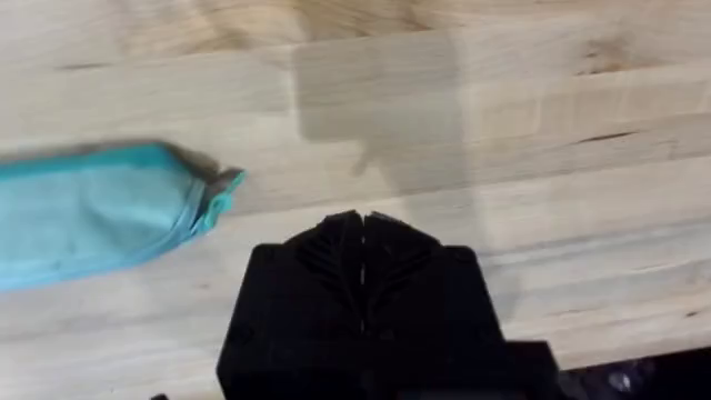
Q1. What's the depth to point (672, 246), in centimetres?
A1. 43.8

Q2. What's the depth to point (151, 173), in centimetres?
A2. 27.9

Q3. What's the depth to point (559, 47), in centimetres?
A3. 30.2

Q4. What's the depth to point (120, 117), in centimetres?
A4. 28.6

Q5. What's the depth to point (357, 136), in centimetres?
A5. 31.9

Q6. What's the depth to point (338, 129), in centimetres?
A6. 31.4

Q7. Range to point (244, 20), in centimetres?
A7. 26.3

